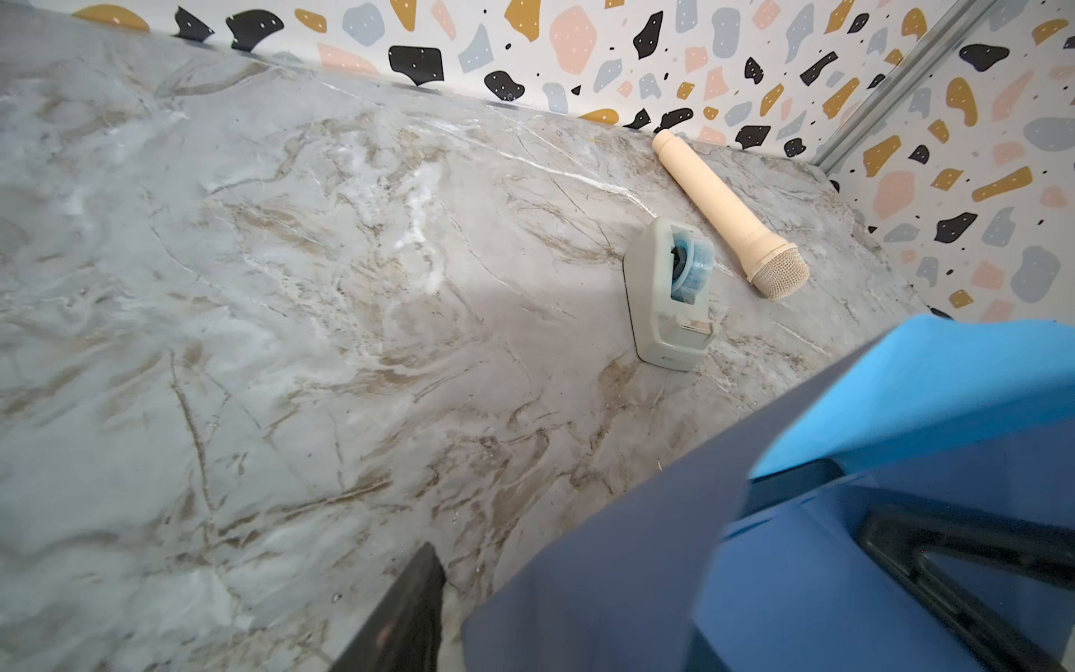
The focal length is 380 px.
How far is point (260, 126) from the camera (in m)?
0.307
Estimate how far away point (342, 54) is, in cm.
39.2
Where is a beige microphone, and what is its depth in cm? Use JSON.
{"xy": [770, 260], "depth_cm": 36.4}
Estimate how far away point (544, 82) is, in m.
0.458
